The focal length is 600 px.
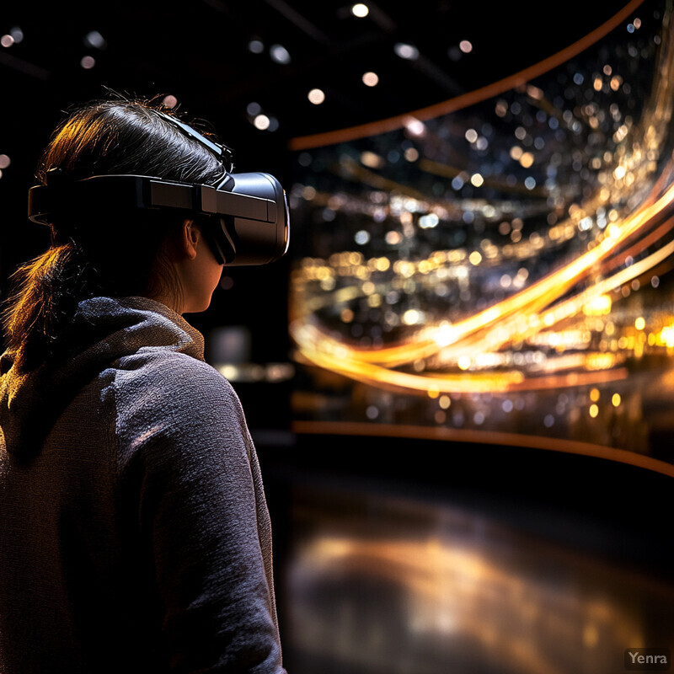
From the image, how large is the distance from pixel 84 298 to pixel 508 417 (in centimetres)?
492

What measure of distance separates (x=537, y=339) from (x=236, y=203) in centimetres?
450

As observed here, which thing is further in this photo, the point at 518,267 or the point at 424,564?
the point at 518,267

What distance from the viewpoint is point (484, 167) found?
5.30 metres

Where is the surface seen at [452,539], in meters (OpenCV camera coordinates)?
(0.71, 1.25, 3.69)

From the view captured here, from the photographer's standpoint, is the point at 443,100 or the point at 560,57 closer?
the point at 560,57

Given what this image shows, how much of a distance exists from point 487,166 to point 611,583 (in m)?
3.59

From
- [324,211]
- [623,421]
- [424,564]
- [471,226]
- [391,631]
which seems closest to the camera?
[391,631]

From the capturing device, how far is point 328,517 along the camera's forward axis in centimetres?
415

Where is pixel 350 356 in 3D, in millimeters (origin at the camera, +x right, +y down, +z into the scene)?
(146, 208, 6301)

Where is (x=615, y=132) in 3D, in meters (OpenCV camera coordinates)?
(1.86, -1.36, 3.99)

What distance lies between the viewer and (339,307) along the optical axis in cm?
638

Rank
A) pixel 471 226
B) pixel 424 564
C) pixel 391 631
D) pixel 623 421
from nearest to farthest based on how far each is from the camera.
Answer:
pixel 391 631, pixel 424 564, pixel 623 421, pixel 471 226

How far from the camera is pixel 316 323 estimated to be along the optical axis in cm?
656

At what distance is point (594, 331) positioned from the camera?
422cm

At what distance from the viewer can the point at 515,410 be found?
200 inches

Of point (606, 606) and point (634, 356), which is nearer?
point (606, 606)

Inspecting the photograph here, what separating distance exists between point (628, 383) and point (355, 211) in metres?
3.36

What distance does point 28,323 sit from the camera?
599 millimetres

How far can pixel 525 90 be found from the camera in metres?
4.98

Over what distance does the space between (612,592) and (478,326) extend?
2.86m

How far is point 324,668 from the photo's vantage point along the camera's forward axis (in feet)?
7.09

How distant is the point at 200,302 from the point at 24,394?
21cm
